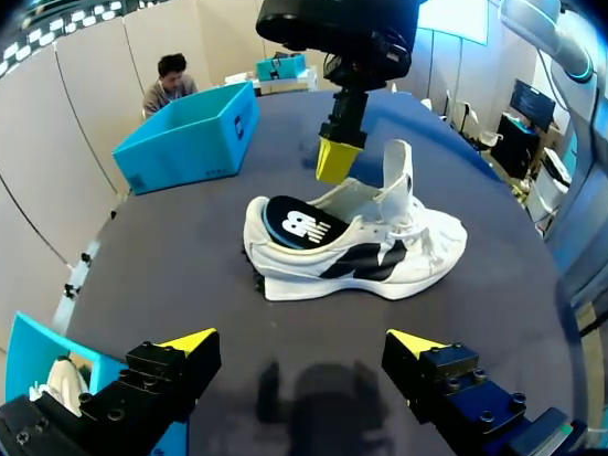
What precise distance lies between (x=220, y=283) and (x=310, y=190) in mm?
226

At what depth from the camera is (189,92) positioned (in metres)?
1.552

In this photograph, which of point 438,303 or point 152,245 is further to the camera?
point 152,245

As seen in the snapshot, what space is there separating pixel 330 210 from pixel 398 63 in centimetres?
17.7

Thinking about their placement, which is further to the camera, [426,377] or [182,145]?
[182,145]

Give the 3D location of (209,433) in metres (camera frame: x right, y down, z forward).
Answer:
(-0.106, 0.223, 0.165)

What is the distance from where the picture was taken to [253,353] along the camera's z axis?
9.22 inches

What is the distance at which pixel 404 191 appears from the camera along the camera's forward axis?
170 mm

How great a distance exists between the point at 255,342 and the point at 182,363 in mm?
203

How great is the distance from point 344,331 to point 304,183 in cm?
28.3

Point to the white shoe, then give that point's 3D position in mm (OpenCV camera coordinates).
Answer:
(356, 246), at (50, 17, 217)

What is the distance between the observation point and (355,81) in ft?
0.471

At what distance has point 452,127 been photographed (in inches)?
65.67

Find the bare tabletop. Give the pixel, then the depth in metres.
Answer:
(173,261), 0.336 metres

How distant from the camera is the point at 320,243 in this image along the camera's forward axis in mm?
238

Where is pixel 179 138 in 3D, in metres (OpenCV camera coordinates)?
(-0.249, -0.184, 0.398)

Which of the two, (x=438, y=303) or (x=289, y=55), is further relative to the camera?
(x=289, y=55)

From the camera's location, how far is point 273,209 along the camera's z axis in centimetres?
23.4

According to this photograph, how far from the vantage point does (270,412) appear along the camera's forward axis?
18.6 cm
